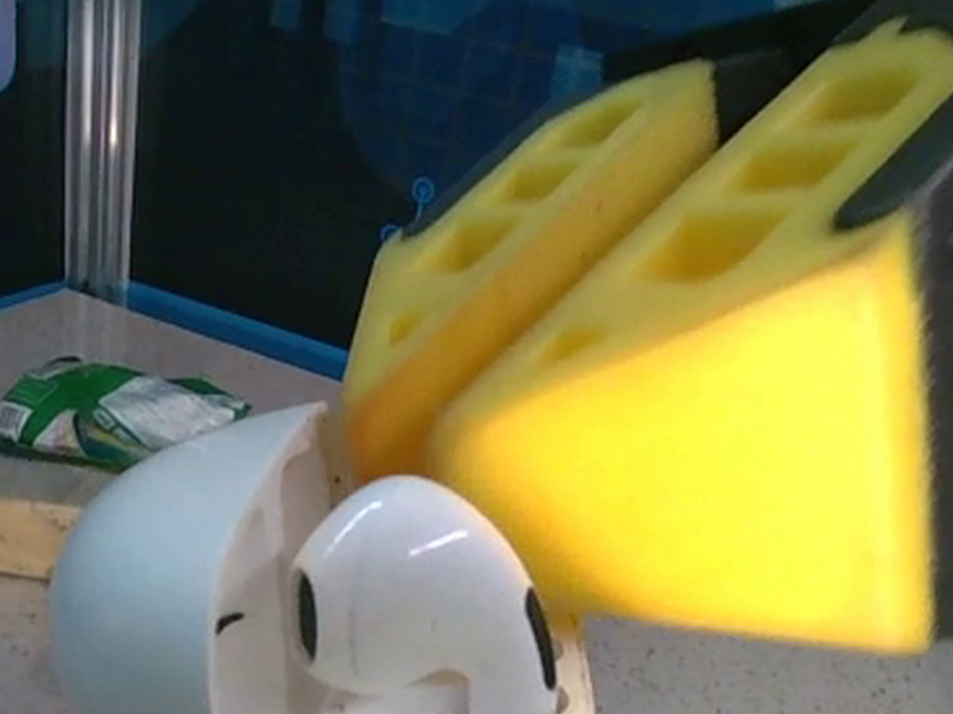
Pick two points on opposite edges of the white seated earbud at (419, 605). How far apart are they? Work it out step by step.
Real span ~ 1.9 cm
Edges: (308, 540), (554, 686)
Apparent span = sqrt((554 - 308)**2 + (686 - 540)**2) = 286 px
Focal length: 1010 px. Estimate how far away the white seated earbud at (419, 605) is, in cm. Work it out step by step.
Distance = focal length * real span / apparent span = 1010 * 1.9 / 286 = 6.7 cm
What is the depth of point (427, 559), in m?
0.065
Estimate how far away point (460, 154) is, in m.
0.704
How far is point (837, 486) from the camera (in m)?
0.072
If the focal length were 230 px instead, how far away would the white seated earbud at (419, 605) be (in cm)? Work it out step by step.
Distance = focal length * real span / apparent span = 230 * 1.9 / 286 = 1.5 cm
